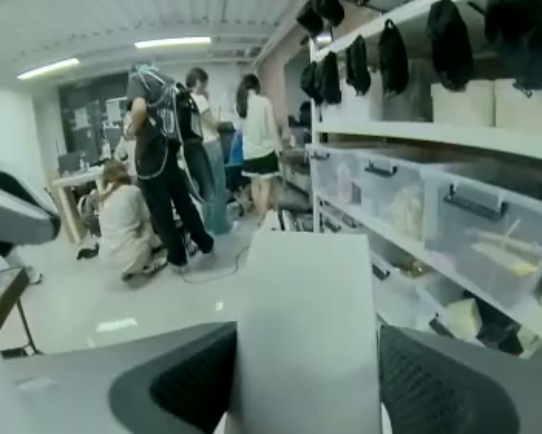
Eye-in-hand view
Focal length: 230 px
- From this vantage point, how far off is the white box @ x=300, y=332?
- I'd estimate 8.5 cm.
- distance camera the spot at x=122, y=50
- 344.0 cm, roughly.
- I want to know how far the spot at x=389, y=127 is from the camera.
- I'd estimate 77.6 cm.
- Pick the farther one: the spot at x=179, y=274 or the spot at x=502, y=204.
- It would be the spot at x=179, y=274.
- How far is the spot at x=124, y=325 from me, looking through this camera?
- Approximately 129.3 cm.
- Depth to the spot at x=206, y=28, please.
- It's 321.9 cm away.
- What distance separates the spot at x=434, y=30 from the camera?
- I'd say 40.3 cm.
